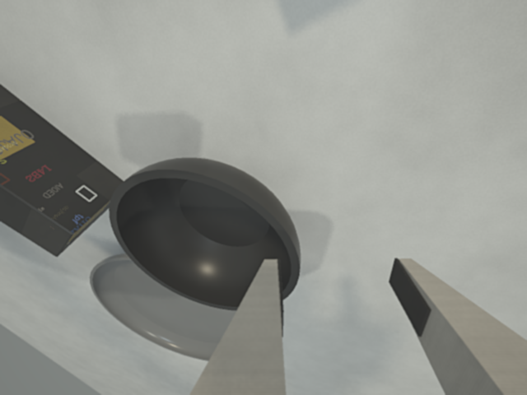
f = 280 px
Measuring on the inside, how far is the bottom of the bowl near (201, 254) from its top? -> 3.7 centimetres.
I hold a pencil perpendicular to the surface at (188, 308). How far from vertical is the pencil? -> 0°.
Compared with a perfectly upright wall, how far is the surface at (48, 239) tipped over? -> 90°.
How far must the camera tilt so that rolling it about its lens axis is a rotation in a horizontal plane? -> 41°.
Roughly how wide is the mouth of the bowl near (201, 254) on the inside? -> 10.8 centimetres.
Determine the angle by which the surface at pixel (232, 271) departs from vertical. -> 36°.
